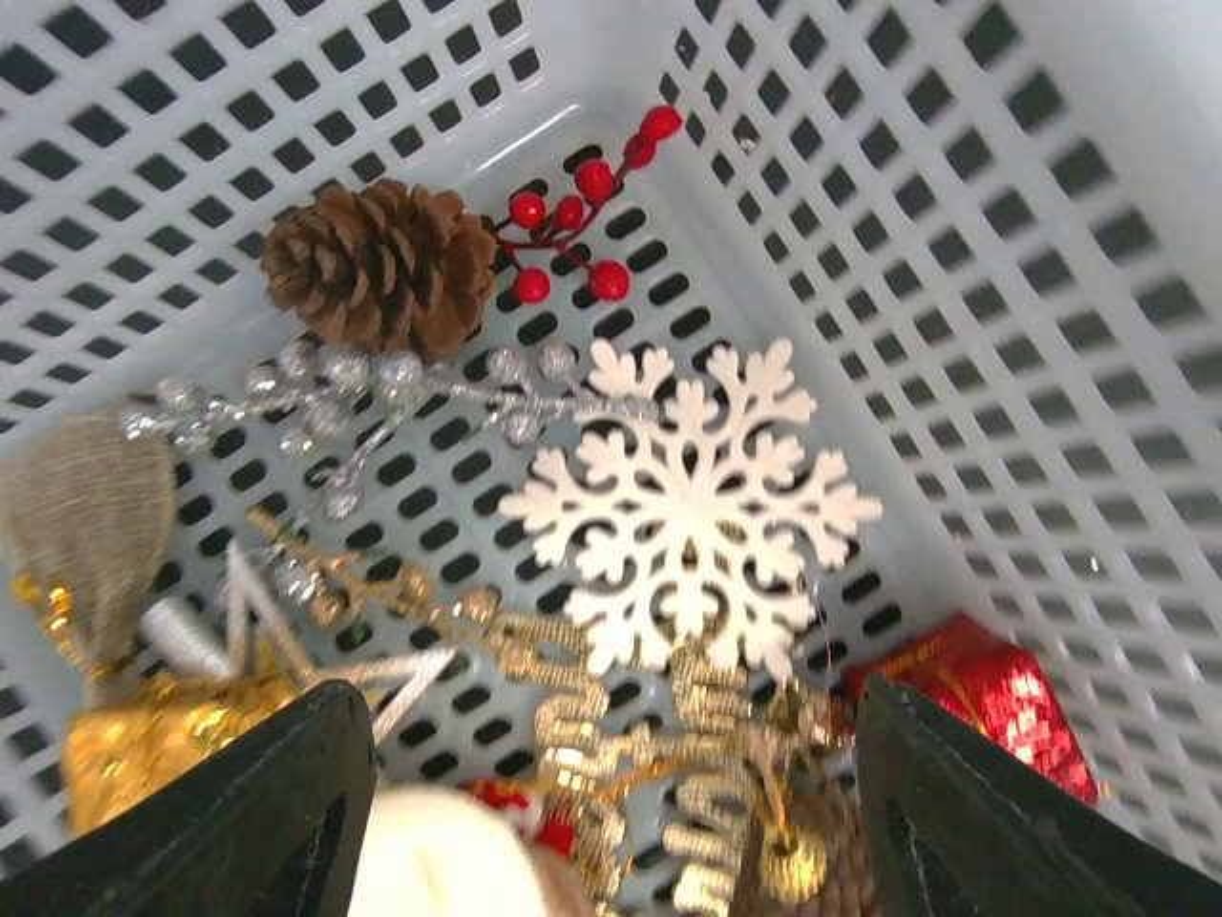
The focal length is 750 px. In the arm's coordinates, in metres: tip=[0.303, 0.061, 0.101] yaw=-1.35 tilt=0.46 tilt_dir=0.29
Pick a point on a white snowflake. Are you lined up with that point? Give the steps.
White snowflake: at (688, 501)
Spot straight below the gripper: (633, 610)
Gap right in the image ≈ 0.013 m
Gap up in the image ≈ 0.025 m
Image right, in the arm's axes = (cos(yaw), sin(yaw)) = (cos(-1.35), sin(-1.35)) = (0.219, -0.976)
Image up, in the arm's axes = (-sin(yaw), cos(yaw)) = (0.976, 0.219)
Move = gap right × image right + gap up × image up = 0.013 × (0.219, -0.976) + 0.025 × (0.976, 0.219) = (0.027, -0.007) m
Goal = tip + move = (0.303, 0.061) + (0.027, -0.007) = (0.330, 0.054) m
Distance to move = √(0.027² + (-0.007)²) = 0.028 m
Lined up (within 0.02 m)? 0.028 ≥ 0.02, so no
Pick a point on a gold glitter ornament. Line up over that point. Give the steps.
Gold glitter ornament: at (573, 707)
Spot straight below the gripper: (633, 610)
Gap right in the image ≈ -0.015 m
Gap up in the image ≈ -0.024 m
Image right, in the arm's axes = (cos(yaw), sin(yaw)) = (cos(-1.35), sin(-1.35)) = (0.219, -0.976)
Image up, in the arm's axes = (-sin(yaw), cos(yaw)) = (0.976, 0.219)
Move = gap right × image right + gap up × image up = -0.015 × (0.219, -0.976) + (-0.024) × (0.976, 0.219) = (-0.027, 0.009) m
Goal = tip + move = (0.303, 0.061) + (-0.027, 0.009) = (0.276, 0.070) m
Distance to move = √((-0.027)² + 0.009²) = 0.028 m
Lined up before the move (within 0.02 m)? 0.028 ≥ 0.02, so no
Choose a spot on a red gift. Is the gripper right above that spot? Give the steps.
Red gift: at (974, 698)
Spot straight below the gripper: (633, 610)
Gap right in the image ≈ 0.067 m
Gap up in the image ≈ -0.012 m
Image right, in the arm's axes = (cos(yaw), sin(yaw)) = (cos(-1.35), sin(-1.35)) = (0.219, -0.976)
Image up, in the arm's axes = (-sin(yaw), cos(yaw)) = (0.976, 0.219)
Move = gap right × image right + gap up × image up = 0.067 × (0.219, -0.976) + (-0.012) × (0.976, 0.219) = (0.003, -0.068) m
Goal = tip + move = (0.303, 0.061) + (0.003, -0.068) = (0.306, -0.007) m
Distance to move = √(0.003² + (-0.068)²) = 0.068 m
Lined up (within 0.02 m)? 0.068 ≥ 0.02, so no
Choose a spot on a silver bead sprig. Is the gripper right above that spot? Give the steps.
Silver bead sprig: at (363, 383)
Spot straight below the gripper: (633, 610)
Gap right in the image ≈ -0.057 m
Gap up in the image ≈ 0.051 m
Image right, in the arm's axes = (cos(yaw), sin(yaw)) = (cos(-1.35), sin(-1.35)) = (0.219, -0.976)
Image up, in the arm's axes = (-sin(yaw), cos(yaw)) = (0.976, 0.219)
Move = gap right × image right + gap up × image up = -0.057 × (0.219, -0.976) + 0.051 × (0.976, 0.219) = (0.037, 0.067) m
Goal = tip + move = (0.303, 0.061) + (0.037, 0.067) = (0.340, 0.128) m
Distance to move = √(0.037² + 0.067²) = 0.077 m
Lined up (within 0.02 m)? 0.077 ≥ 0.02, so no
